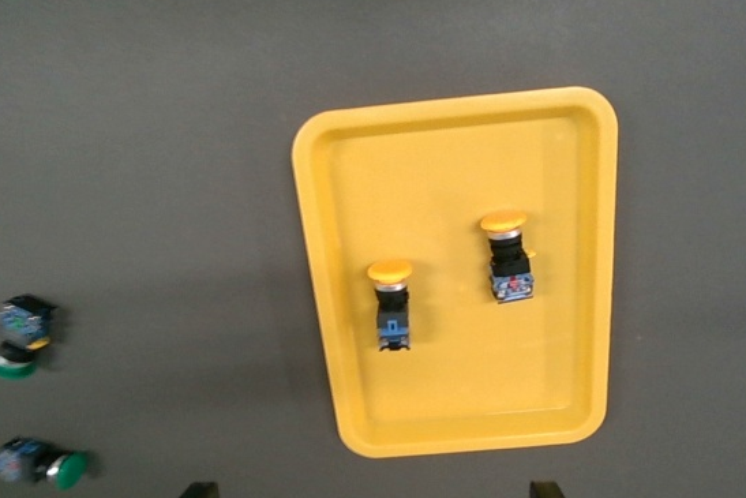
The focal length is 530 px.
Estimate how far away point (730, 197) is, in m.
0.468
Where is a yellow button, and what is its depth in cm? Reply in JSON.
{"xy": [388, 272], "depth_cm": 46.7}
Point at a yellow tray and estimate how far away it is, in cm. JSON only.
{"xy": [397, 182], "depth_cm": 46.9}
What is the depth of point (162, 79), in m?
0.444
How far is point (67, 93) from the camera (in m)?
0.450
